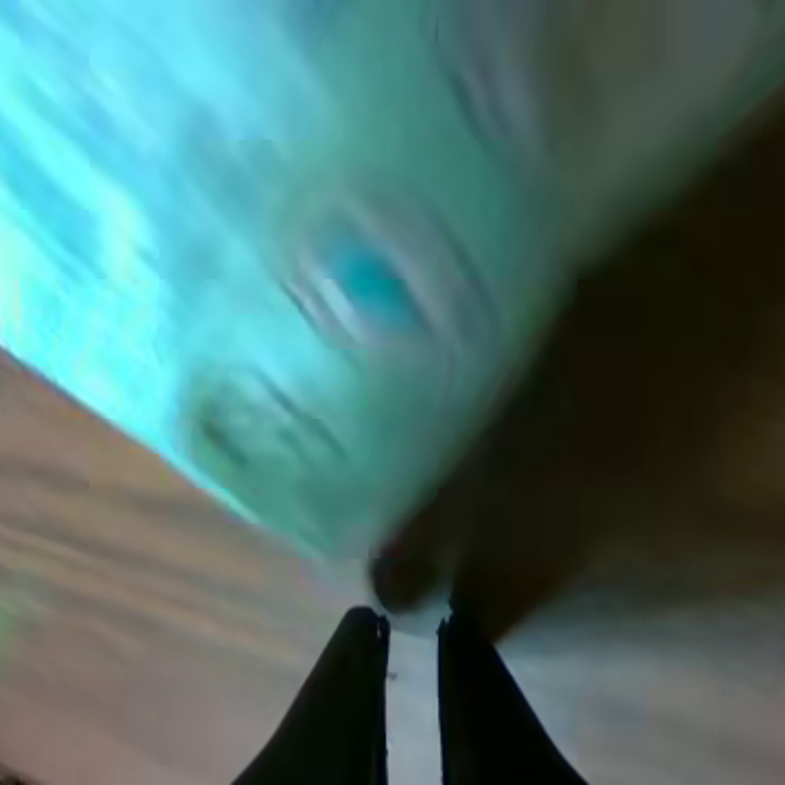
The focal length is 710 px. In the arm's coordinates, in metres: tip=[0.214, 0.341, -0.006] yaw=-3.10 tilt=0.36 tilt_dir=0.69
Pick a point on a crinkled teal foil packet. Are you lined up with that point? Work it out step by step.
Crinkled teal foil packet: pixel (256, 203)
Going straight down, the gripper lands at: (437, 628)
Gap right in the picture ≈ -0.016 m
Gap up in the picture ≈ 0.061 m
Picture right, in the arm's axes = (cos(yaw), sin(yaw)) = (cos(-3.10), sin(-3.10)) = (-0.999, -0.042)
Picture up, in the arm's axes = (-sin(yaw), cos(yaw)) = (0.042, -0.999)
Move = gap right * picture right + gap up * picture up = -0.016 * (-0.999, -0.042) + 0.061 * (0.042, -0.999) = (0.019, -0.060) m
Target = tip + move = (0.214, 0.341) + (0.019, -0.060) = (0.233, 0.281) m
Length of the move = sqrt(0.019^2 + (-0.060)^2) = 0.063 m
Lined up (within 0.02 m)? 0.063 >= 0.02, so no
